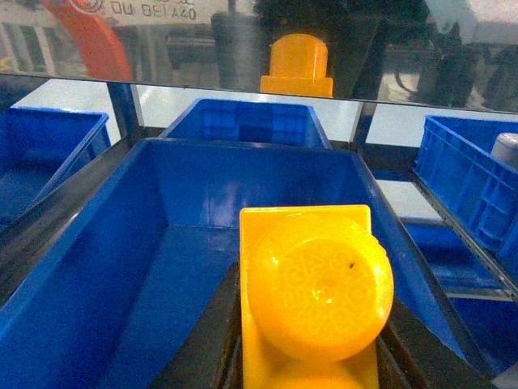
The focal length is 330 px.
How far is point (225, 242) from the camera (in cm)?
58.7
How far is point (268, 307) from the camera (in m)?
0.066
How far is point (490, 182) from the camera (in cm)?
62.2
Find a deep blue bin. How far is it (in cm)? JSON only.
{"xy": [163, 244], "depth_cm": 57.7}
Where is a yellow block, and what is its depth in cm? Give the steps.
Pixel: (324, 268)
Opposite edges: (240, 296), (392, 296)
Apparent size = 392 - 240 = 152 px
True size: about 3.2 cm
Distance from the camera = focal length * true size / apparent size = 330 * 3.2 / 152 = 6.9 cm
